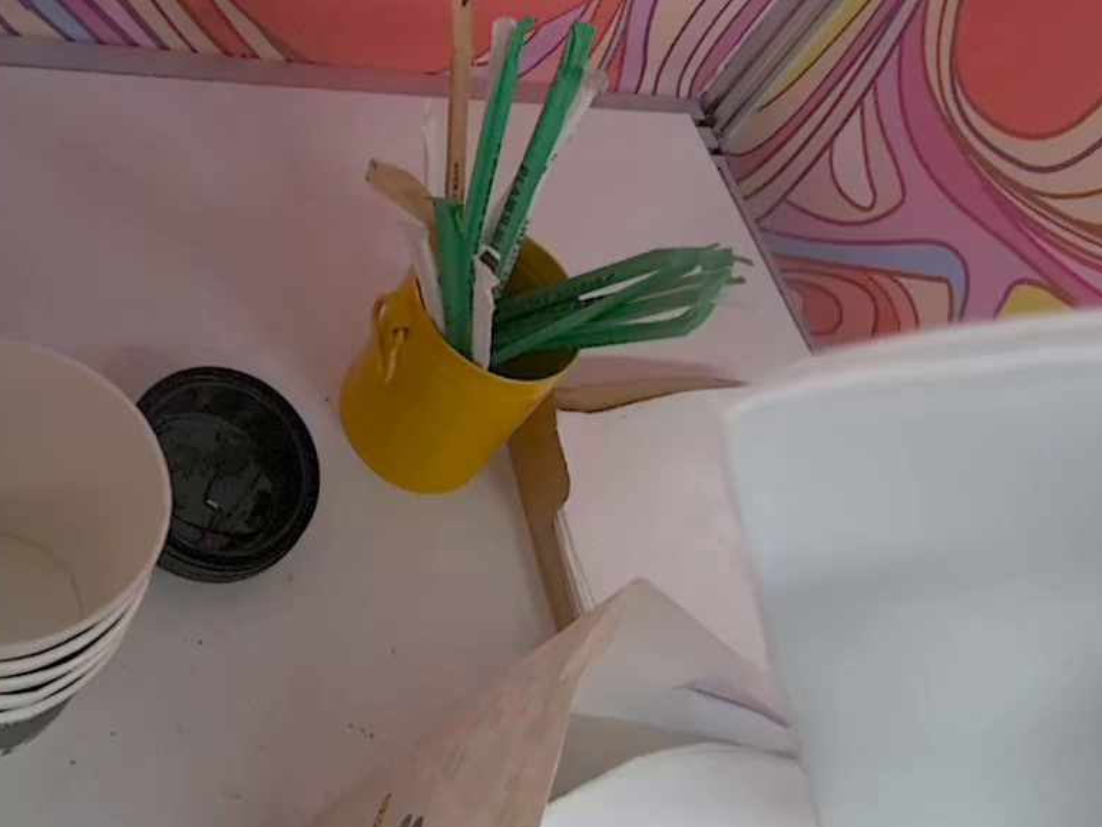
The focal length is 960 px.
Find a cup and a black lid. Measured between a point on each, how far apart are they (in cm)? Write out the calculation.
Cup: at (429, 412), depth ≈ 48.6 cm
Black lid: at (237, 447), depth ≈ 46.7 cm
Offset across the image ≈ 9.2 cm
Depth offset = 48.6 − 46.7 = 1.9 cm
Total distance = √(offset across the image² + depth offset²) = √(9.2² + 1.9²) = 9.4 cm
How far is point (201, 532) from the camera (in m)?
0.445
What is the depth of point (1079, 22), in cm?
67.0
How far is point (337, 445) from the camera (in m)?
0.531
